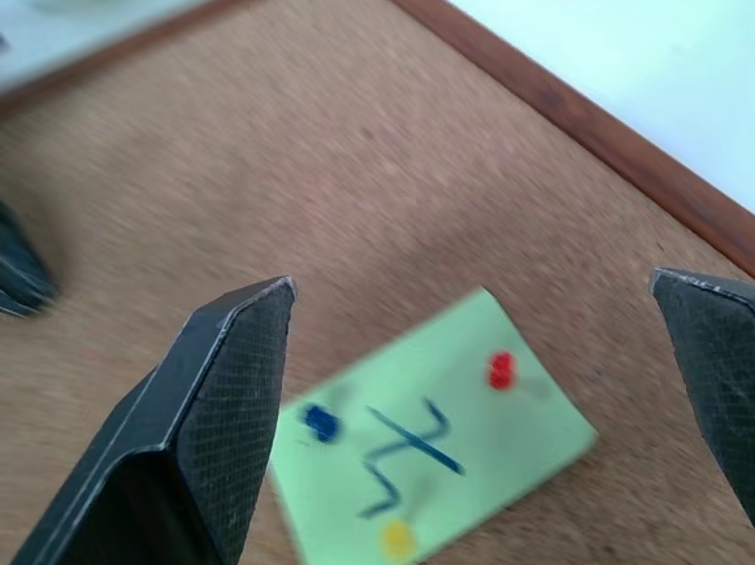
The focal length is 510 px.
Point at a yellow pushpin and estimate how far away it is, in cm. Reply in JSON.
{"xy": [396, 535], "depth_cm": 12.4}
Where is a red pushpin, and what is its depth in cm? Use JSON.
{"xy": [500, 373], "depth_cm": 14.2}
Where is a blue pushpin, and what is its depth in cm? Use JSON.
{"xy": [319, 418], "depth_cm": 14.0}
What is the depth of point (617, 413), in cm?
13.6
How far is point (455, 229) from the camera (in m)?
0.17
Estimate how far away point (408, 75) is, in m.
0.21
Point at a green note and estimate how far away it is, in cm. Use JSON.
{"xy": [515, 435], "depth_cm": 13.4}
